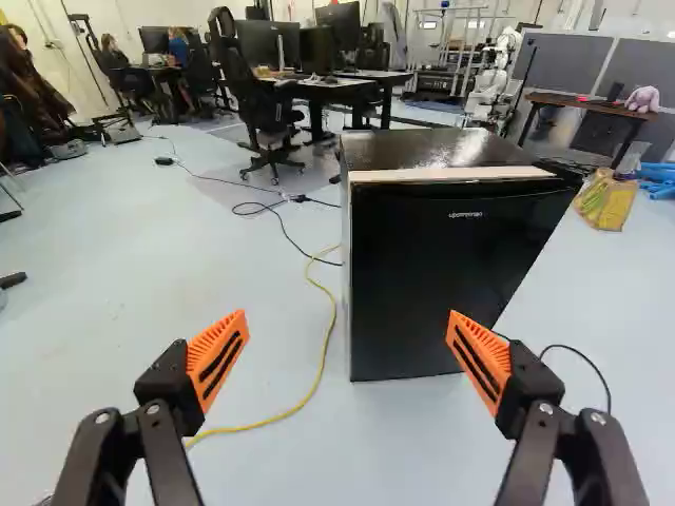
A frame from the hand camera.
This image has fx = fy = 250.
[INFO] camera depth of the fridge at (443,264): 0.61 m
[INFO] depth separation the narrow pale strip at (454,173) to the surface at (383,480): 0.23 m
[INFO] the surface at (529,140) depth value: 3.13 m
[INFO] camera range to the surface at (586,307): 1.29 m
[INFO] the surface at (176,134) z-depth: 3.85 m
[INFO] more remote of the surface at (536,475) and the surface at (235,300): The surface at (235,300)
